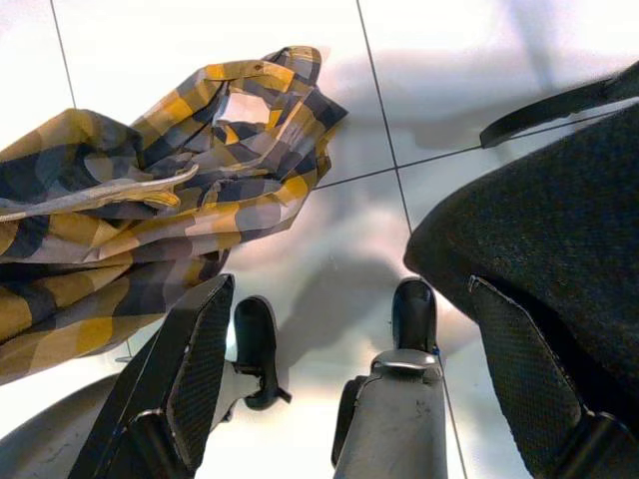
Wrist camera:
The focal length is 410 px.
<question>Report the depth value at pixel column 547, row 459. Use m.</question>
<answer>0.075 meters</answer>
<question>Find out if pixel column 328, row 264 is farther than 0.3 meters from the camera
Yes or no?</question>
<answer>yes</answer>
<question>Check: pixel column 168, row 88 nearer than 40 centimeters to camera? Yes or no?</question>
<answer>no</answer>
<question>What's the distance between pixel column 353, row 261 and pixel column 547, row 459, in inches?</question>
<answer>23.5 inches</answer>
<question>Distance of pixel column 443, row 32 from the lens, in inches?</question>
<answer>25.2 inches</answer>
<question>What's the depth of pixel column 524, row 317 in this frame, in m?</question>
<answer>0.080 meters</answer>
